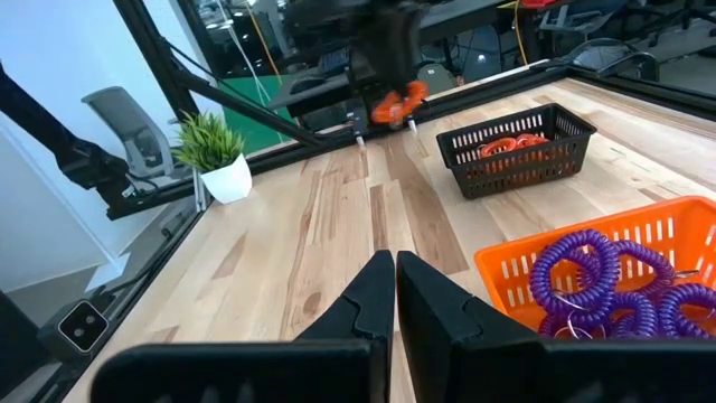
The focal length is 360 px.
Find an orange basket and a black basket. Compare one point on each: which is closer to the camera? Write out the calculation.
Orange basket: at (669, 225), depth ≈ 24.4 cm
Black basket: at (548, 161), depth ≈ 39.3 cm
Depths: 24.4 < 39.3
Closer: orange basket
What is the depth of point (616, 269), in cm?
22.1
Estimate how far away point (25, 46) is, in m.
2.555
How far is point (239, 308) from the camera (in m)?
0.387
